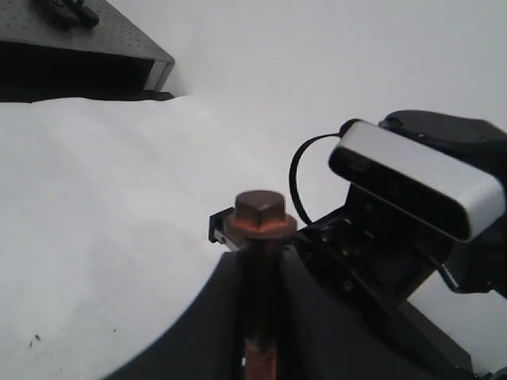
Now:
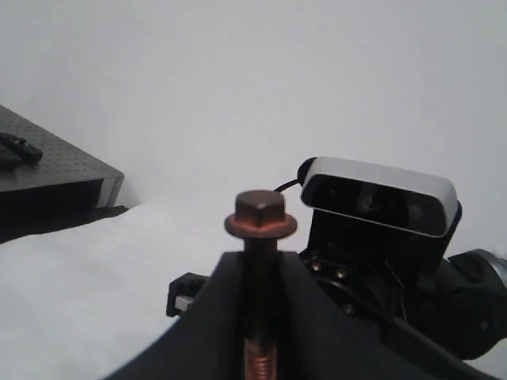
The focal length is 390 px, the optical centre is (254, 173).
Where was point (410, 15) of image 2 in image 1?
out of view
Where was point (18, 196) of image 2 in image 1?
[73, 56]
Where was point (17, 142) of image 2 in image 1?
[75, 1]
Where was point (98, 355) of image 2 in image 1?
[136, 221]
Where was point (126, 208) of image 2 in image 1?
[172, 95]
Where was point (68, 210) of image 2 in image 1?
[117, 84]
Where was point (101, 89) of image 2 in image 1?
out of view
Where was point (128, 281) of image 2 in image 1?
[168, 163]
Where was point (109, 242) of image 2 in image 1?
[154, 123]
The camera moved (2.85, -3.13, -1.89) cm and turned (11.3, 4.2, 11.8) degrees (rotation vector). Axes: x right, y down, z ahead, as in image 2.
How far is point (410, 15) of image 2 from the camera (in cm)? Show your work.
In image 1: out of view, so can't triangulate
Estimated depth ~ 66.1 cm
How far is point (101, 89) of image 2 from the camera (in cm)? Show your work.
In image 1: out of view, so can't triangulate
Estimated depth ~ 88.0 cm
